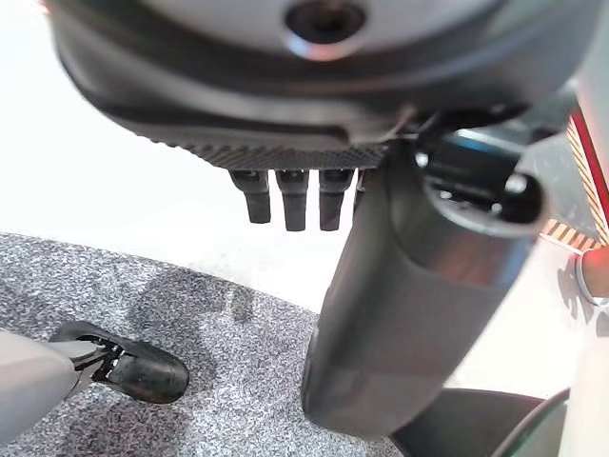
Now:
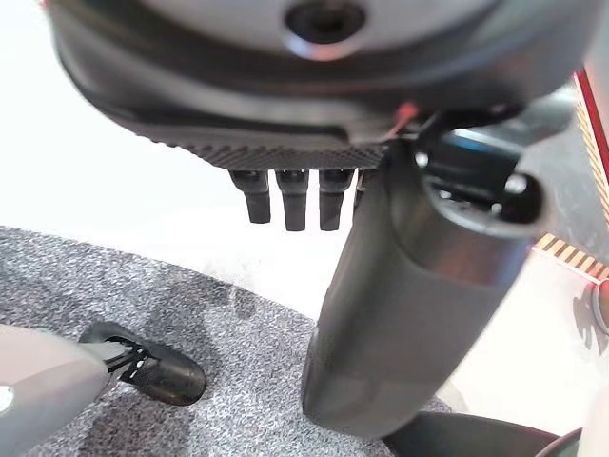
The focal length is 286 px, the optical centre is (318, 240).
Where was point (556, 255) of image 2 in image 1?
hidden
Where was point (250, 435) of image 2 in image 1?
[239, 428]
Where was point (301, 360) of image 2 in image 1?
[288, 348]
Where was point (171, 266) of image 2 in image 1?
[144, 259]
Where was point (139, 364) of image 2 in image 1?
[114, 362]
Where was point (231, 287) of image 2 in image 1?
[210, 278]
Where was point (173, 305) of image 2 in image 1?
[149, 300]
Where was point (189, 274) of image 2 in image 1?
[164, 267]
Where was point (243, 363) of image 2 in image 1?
[227, 355]
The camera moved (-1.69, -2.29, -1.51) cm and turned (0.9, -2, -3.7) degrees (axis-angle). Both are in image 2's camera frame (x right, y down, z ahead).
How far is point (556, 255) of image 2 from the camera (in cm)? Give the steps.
In image 1: hidden, so can't triangulate
Depth ≈ 91.0 cm
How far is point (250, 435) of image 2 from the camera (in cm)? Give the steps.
In image 1: (239, 428)
Lens distortion: small
With the camera's turn undone = (239, 428) rotated by (-0.9, 2, 3.7) degrees = (237, 427)
Parallax in x = 237 − 250 = -13 px
Pixels from centre = 237 − 318 = -81 px
Depth = (focal length × move right − pixels from centre × move ahead) / parallax = (286 × (-1.69) − (-81) × (-1.51)) / (-13) = (-483.34 − 122.31) / (-13) = -605.65 / (-13) = 46.6 cm
